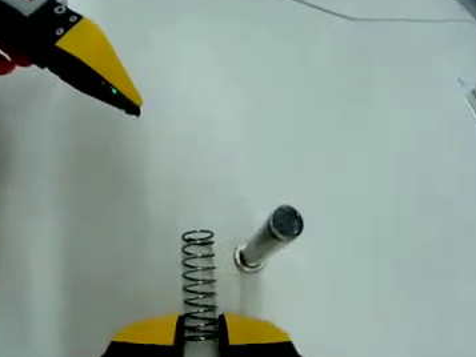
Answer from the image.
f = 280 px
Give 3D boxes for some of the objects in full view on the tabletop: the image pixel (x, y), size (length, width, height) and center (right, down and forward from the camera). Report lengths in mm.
metal cylinder: [284, 224]; [13, 12, 57]; [10, 27, 111] mm

